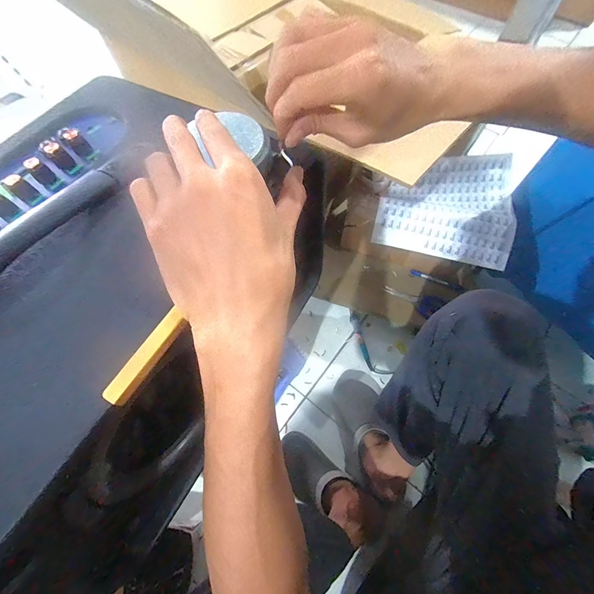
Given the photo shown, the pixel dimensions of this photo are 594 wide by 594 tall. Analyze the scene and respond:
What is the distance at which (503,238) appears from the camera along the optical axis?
0.568 m

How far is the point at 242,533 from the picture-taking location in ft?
0.622

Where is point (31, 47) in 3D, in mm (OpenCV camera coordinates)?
(-955, -896, 1067)

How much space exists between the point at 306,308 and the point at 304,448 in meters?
0.338

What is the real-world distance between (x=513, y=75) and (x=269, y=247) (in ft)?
0.700

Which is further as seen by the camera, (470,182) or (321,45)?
(470,182)

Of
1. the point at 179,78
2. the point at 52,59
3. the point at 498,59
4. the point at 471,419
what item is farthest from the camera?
the point at 52,59

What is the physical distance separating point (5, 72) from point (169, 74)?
966mm

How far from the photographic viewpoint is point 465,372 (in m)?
0.340

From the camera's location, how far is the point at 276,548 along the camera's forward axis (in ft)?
0.629

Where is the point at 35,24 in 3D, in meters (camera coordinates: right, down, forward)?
(-0.909, -0.947, 1.031)

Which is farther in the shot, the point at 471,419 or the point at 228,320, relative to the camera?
the point at 471,419

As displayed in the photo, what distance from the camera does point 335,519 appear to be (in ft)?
1.677

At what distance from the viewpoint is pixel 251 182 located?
6.44 inches

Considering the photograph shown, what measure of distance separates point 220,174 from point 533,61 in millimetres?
227

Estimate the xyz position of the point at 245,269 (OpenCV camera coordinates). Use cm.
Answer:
(-2.9, -1.5, 16.4)

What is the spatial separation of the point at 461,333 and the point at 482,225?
0.341m

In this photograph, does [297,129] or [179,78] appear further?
[179,78]

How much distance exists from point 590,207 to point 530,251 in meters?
0.148

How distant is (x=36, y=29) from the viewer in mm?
1041

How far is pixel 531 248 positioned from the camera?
628 mm

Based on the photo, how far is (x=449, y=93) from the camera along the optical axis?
0.681 ft

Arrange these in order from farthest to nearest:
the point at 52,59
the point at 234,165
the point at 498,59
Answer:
the point at 52,59
the point at 498,59
the point at 234,165
